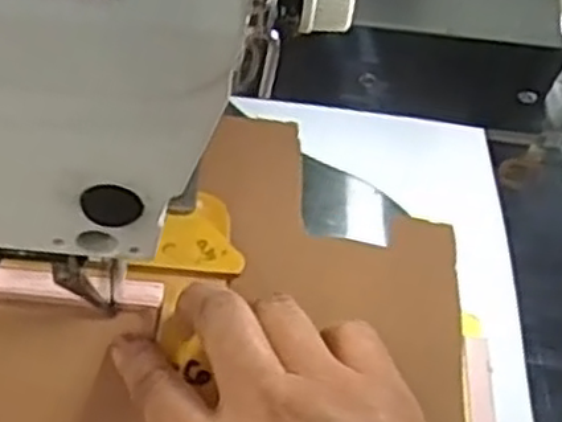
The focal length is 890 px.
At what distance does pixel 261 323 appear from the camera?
308mm

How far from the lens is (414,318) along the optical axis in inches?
15.01

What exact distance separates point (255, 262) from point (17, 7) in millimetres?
205

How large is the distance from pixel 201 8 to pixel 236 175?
0.220 m

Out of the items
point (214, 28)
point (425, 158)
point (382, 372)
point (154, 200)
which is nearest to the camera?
point (214, 28)

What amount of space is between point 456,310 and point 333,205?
0.243 ft

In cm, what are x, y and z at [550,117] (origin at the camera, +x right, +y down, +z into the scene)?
(14.2, -5.0, 47.8)

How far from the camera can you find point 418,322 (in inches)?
14.96

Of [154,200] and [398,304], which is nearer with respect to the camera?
[154,200]

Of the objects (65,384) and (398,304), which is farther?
(398,304)

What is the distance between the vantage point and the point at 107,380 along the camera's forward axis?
34.0 centimetres

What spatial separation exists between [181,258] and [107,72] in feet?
0.557

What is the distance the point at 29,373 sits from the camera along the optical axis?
13.32 inches

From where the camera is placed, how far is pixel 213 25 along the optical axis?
19.7 cm

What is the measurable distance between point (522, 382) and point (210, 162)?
0.165m

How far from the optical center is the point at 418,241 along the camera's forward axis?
409 mm

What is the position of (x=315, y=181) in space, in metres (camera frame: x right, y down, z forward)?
(0.016, -0.014, 0.423)

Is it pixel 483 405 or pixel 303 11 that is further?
pixel 483 405

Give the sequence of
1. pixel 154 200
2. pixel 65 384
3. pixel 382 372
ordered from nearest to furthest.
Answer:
pixel 154 200 < pixel 382 372 < pixel 65 384

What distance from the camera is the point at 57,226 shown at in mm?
272

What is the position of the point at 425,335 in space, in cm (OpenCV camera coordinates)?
(6.0, 5.2, 37.6)

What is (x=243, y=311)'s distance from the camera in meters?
0.307

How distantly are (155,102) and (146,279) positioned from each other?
0.160 metres
